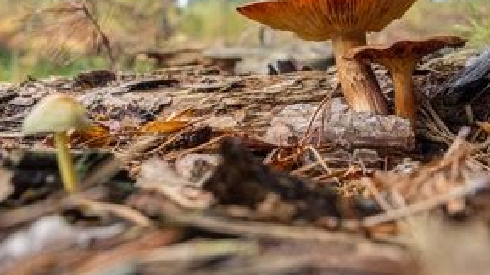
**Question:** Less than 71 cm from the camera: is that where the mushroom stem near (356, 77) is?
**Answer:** yes

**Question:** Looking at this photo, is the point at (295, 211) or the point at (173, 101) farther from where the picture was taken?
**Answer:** the point at (173, 101)

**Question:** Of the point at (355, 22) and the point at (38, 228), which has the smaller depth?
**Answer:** the point at (38, 228)

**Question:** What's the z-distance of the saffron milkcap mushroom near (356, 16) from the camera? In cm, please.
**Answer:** 35.4 cm

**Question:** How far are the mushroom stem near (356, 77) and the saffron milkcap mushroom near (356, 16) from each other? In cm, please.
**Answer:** 2.4 cm

